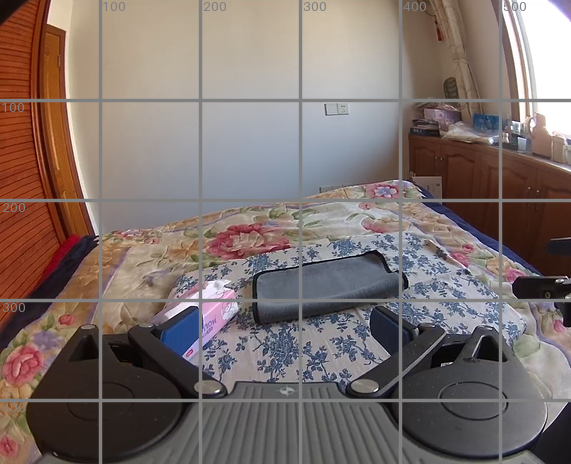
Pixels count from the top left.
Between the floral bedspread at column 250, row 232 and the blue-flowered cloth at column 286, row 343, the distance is 1.9 feet.
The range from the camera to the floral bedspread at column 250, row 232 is 3.0 feet.
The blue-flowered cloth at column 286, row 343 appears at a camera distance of 1.4 feet.
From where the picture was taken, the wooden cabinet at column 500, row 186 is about 3.4 feet away.
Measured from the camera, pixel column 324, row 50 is 4.8 feet away.
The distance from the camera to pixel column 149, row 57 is 4.2 feet.
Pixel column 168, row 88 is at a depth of 4.6 feet.
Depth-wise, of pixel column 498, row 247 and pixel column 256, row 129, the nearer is pixel column 498, row 247.
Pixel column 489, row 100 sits 4.0 feet from the camera.
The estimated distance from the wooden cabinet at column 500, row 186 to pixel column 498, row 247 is 2.3 feet.
